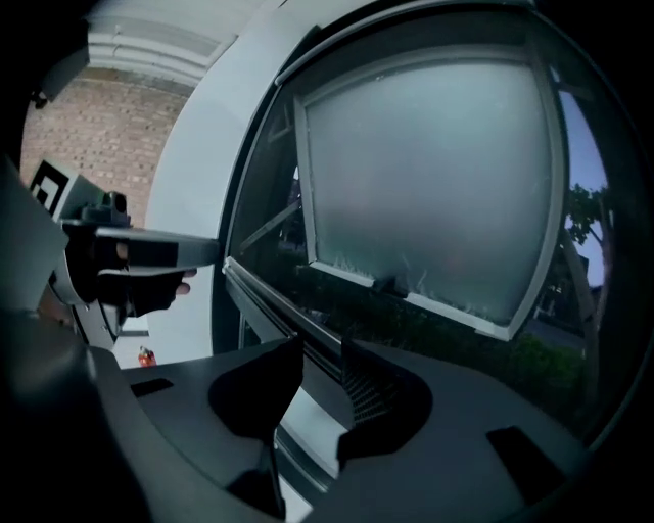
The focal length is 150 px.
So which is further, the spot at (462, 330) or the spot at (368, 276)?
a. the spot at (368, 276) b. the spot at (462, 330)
a
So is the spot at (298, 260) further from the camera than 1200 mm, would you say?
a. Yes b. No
b
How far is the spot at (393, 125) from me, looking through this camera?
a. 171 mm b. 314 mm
b
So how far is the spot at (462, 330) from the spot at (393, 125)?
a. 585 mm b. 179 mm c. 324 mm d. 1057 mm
a
